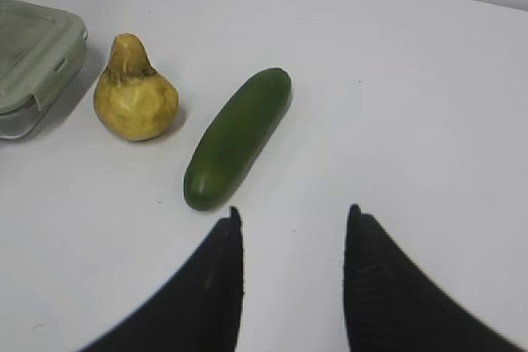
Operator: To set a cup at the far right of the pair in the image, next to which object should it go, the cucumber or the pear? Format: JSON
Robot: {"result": "the cucumber"}
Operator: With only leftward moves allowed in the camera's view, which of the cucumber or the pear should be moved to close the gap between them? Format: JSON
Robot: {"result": "the cucumber"}
